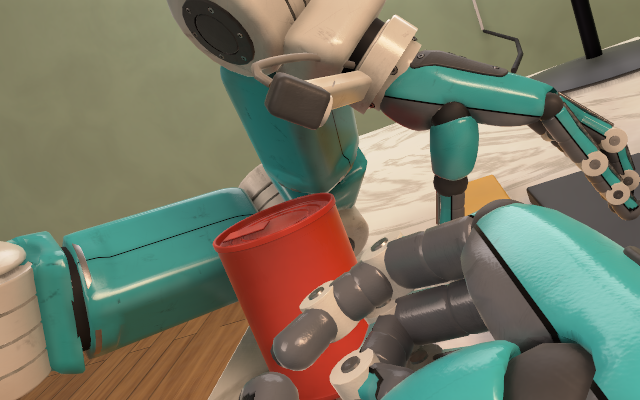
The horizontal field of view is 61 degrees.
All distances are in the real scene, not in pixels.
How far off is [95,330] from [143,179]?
256.2 cm

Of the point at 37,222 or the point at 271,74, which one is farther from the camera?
the point at 37,222

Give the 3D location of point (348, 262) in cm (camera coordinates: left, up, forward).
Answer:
(-1.4, -3.1, 27.5)

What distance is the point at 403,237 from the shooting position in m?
0.11

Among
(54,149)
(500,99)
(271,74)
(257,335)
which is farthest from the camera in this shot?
(54,149)

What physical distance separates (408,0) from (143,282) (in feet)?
7.47

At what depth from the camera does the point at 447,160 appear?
0.744ft

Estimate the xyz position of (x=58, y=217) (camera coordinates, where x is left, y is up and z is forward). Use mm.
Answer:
(1382, -93, 2885)

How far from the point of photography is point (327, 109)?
0.18 metres

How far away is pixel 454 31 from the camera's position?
235.9 cm

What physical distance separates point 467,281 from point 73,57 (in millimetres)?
2923

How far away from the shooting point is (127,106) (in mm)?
2666

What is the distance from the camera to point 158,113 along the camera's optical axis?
2652mm

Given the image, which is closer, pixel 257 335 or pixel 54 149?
pixel 257 335

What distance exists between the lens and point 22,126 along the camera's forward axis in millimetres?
2776

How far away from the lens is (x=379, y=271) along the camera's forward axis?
11.1 centimetres

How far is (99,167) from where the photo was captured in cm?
277.4

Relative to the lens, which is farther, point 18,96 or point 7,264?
point 18,96

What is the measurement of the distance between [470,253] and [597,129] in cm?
18.3

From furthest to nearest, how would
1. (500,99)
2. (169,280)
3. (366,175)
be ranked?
1. (366,175)
2. (169,280)
3. (500,99)

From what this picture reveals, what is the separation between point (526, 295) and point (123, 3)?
2.80 m

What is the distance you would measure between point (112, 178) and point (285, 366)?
9.433ft

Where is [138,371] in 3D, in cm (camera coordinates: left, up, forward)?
(81.1, -76.6, 243.8)
